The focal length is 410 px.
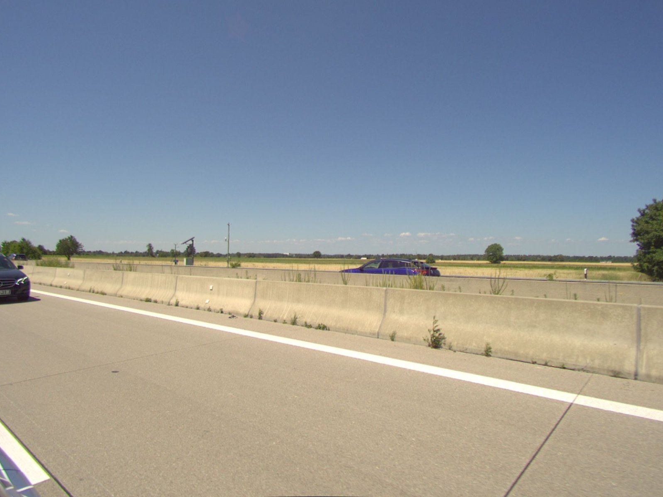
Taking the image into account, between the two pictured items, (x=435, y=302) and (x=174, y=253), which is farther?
(x=174, y=253)

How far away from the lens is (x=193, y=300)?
10.8 metres

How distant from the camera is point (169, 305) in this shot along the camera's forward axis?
37.2 feet

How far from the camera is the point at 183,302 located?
36.2 feet

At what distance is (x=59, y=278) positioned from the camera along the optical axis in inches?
706

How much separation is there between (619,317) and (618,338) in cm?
24

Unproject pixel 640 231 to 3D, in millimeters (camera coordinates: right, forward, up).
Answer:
(20677, 28340, 1099)

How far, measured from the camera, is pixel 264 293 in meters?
9.19

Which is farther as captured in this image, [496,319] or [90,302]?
[90,302]

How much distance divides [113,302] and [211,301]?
420 centimetres

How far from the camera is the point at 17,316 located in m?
9.75

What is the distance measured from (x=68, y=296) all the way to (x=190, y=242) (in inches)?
1420

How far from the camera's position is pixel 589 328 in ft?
17.2

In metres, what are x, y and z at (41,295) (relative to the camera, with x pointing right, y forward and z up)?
(-10.63, 14.84, -1.65)

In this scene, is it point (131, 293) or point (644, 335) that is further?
point (131, 293)

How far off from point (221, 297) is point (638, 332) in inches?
321

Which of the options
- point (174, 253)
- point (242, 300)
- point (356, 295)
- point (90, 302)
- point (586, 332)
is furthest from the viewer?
point (174, 253)

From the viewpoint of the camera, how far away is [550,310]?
5581 millimetres

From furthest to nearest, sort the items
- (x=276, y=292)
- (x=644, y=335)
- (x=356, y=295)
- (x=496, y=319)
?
(x=276, y=292) > (x=356, y=295) > (x=496, y=319) > (x=644, y=335)

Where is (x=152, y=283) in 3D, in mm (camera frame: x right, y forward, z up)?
(-5487, 12487, -1022)

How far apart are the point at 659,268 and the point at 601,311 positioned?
89.4 feet

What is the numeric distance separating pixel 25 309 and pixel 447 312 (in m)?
11.1

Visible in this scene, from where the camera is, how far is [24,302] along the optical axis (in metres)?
12.6
